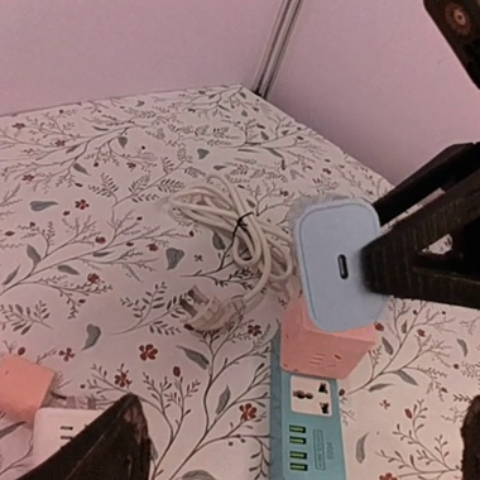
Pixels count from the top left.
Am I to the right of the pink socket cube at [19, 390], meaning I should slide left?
Yes.
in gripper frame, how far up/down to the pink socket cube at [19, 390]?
Move the gripper 12.5cm down.
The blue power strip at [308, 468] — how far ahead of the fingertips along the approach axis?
Around 10.1cm forward.
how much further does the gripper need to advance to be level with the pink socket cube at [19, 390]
9.3cm more.
